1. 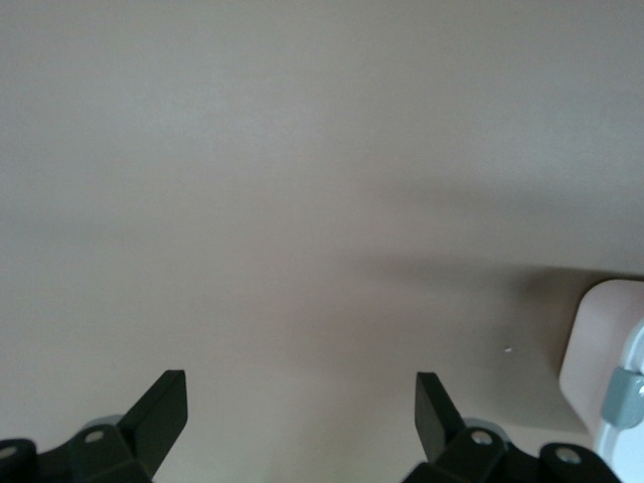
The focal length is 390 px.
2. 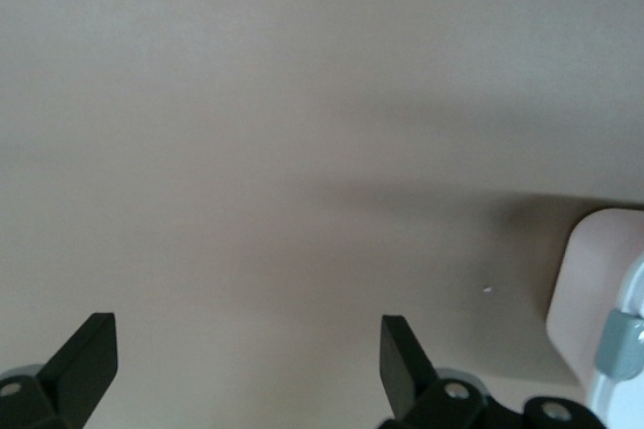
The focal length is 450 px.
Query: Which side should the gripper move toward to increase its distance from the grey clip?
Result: Left
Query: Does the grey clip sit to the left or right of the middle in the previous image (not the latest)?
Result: Right
